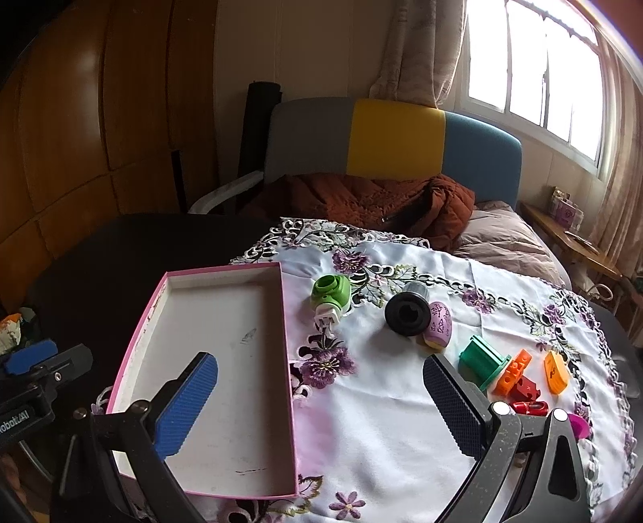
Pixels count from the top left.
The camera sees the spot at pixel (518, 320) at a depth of 0.32 m.
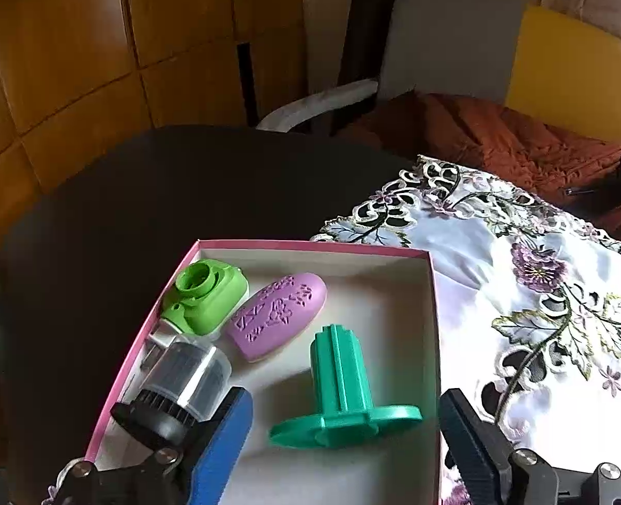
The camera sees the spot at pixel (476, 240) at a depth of 0.27 m.
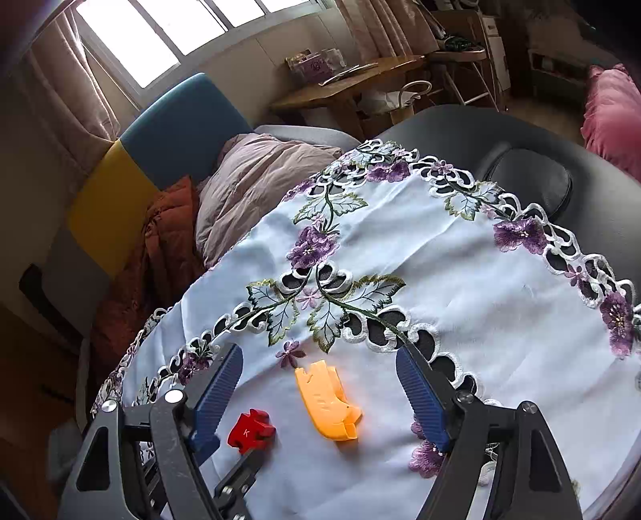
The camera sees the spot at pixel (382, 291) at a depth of 0.22 m.
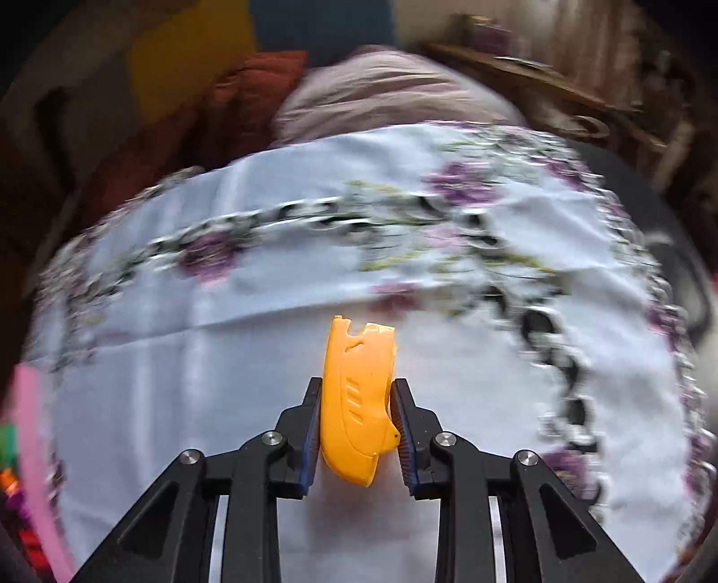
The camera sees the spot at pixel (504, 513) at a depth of 0.06 m.
